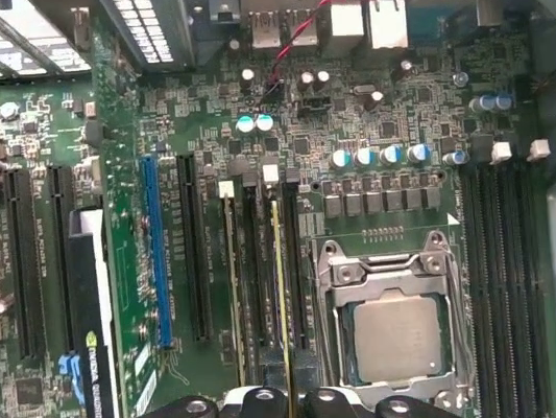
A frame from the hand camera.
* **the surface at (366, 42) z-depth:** 7 inches
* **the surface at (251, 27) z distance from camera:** 8 inches
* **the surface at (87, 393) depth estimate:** 5 inches
